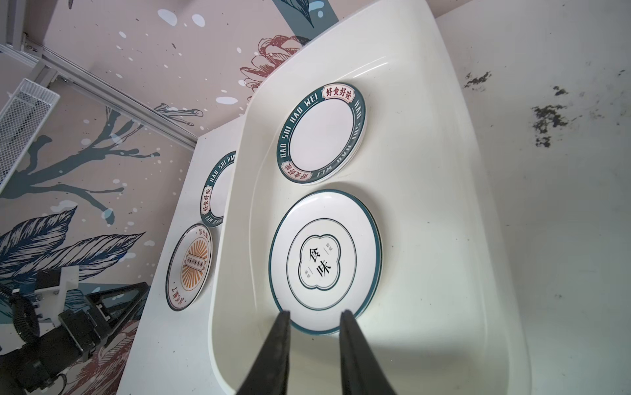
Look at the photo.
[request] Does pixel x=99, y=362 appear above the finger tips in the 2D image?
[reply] no
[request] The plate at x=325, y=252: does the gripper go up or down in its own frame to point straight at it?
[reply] down
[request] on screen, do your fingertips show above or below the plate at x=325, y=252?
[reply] below
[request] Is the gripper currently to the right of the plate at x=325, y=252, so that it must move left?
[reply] no
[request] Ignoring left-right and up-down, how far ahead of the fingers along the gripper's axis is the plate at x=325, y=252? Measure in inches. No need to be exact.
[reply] 7 inches
